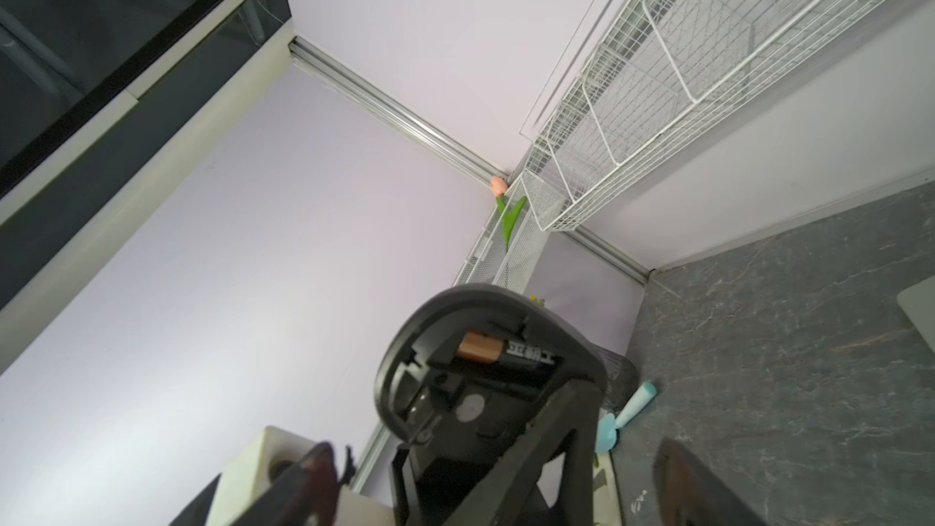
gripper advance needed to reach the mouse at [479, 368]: 3 centimeters
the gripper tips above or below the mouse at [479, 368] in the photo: below
